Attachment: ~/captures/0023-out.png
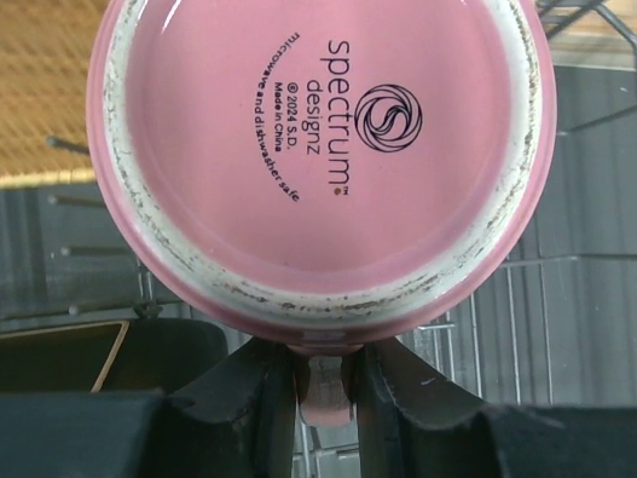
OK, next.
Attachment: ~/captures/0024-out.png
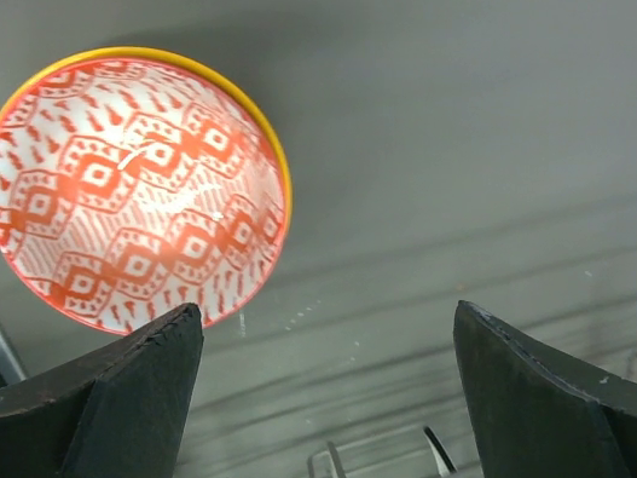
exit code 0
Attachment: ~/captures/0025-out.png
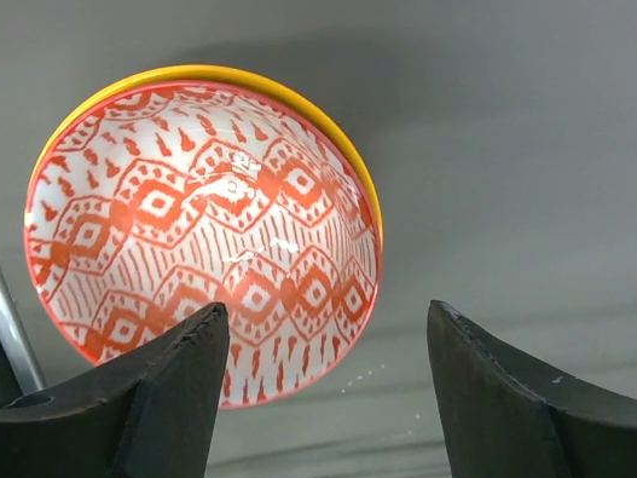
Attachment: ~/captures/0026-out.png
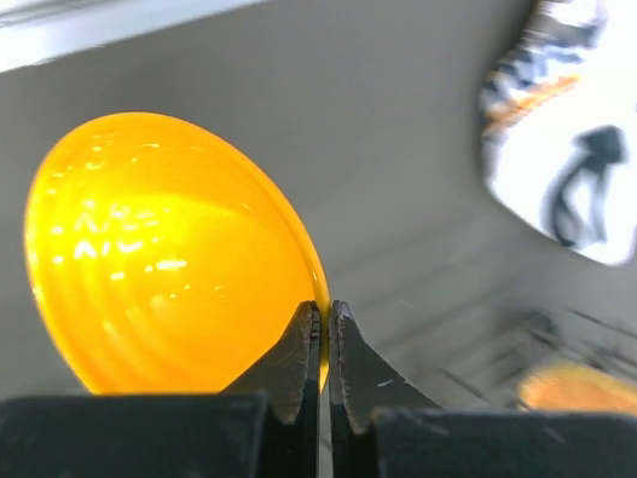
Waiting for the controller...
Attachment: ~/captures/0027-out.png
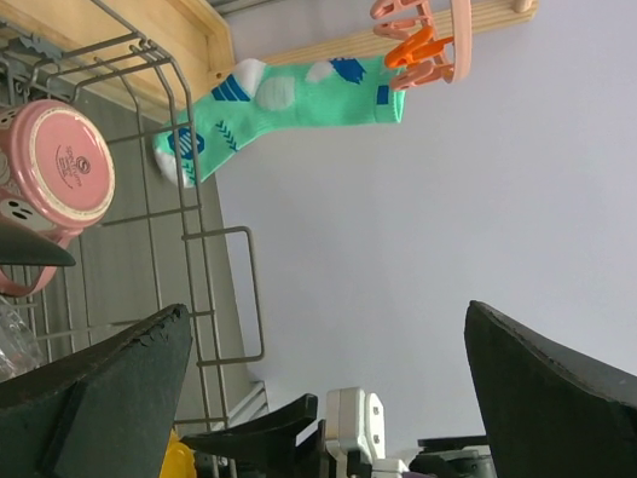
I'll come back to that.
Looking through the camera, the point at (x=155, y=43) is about 17.6 inches away.
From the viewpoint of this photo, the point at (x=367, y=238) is 33.8 inches away.
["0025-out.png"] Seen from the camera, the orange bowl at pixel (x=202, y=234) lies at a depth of 7.9 inches.
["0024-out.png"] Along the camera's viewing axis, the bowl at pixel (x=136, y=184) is 9.1 inches out.
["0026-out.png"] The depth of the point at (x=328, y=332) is 4.7 inches.
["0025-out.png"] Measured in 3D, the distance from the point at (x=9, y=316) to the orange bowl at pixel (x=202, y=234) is 4.4 inches.
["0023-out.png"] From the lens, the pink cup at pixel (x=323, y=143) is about 3.1 inches away.
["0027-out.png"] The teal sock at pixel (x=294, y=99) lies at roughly 24.2 inches from the camera.
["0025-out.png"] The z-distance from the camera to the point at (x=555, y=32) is 8.1 inches.
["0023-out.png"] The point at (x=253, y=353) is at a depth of 3.9 inches.
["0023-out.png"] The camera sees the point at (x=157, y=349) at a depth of 8.9 inches.
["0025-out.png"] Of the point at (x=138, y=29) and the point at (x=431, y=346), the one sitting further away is the point at (x=138, y=29).
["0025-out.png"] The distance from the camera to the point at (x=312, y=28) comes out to 7.7 inches.
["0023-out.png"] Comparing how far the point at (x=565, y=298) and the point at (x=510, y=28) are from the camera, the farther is the point at (x=565, y=298).
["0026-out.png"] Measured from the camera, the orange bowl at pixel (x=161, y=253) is 7.4 inches away.
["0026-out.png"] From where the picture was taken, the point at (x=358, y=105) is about 13.1 inches away.
